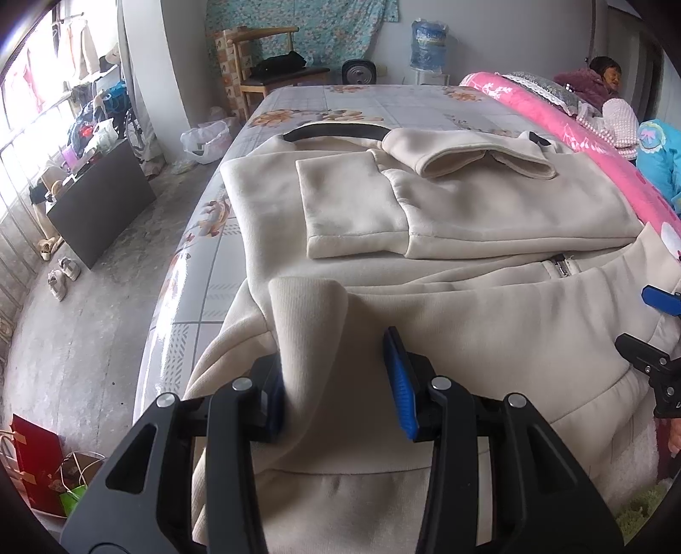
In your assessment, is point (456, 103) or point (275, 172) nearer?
point (275, 172)

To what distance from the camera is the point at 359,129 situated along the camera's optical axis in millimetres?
238

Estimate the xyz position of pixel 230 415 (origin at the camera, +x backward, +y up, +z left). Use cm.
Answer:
(-6.2, -4.1, 3.2)

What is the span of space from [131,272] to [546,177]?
1263 mm

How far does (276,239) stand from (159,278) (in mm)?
892

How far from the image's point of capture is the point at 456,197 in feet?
0.617

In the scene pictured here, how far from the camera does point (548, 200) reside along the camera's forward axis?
0.648 feet

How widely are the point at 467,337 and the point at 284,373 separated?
0.089 m

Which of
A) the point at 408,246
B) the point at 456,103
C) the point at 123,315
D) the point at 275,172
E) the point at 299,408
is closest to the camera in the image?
the point at 299,408

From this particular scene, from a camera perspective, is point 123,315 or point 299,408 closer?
point 299,408

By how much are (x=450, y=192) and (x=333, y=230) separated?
0.339 feet

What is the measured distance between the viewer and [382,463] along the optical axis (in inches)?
3.42

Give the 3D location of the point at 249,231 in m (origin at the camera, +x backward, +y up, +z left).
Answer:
(-0.167, 0.027, 0.062)

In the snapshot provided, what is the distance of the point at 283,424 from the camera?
79 mm

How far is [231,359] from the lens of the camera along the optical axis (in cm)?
11.0

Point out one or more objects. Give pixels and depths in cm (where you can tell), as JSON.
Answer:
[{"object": "black cabinet", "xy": [102, 205]}, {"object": "water bottle", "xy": [428, 43]}, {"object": "hem", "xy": [307, 324], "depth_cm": 10.4}, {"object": "bed sheet", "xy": [375, 102], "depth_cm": 41.4}, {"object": "wooden chair", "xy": [309, 72], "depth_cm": 105.6}, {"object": "large cream zip-up sweatshirt", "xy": [490, 205], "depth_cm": 19.3}]

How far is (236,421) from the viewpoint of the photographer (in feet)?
0.199

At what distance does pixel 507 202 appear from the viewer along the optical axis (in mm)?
192
